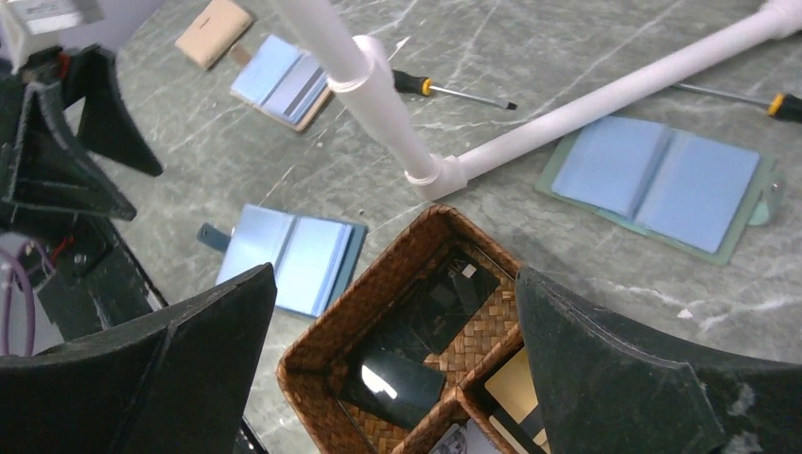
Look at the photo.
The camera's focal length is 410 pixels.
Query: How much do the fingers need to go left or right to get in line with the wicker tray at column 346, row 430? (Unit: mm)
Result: Left 45 millimetres.
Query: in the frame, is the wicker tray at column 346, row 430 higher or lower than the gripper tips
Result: Lower.
